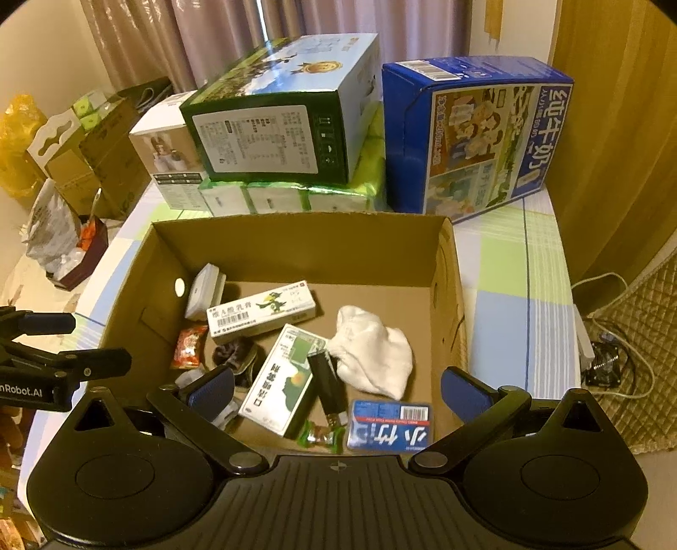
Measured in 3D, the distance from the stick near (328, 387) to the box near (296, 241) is 15.8 centimetres.
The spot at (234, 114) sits 30.1 centimetres from the camera.
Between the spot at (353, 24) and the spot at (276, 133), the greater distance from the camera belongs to the spot at (353, 24).
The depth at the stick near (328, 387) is 31.3 centimetres.
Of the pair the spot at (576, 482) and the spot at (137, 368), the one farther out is the spot at (137, 368).
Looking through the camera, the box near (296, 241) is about 33.9 centimetres away.
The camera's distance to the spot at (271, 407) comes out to 30.5 centimetres.
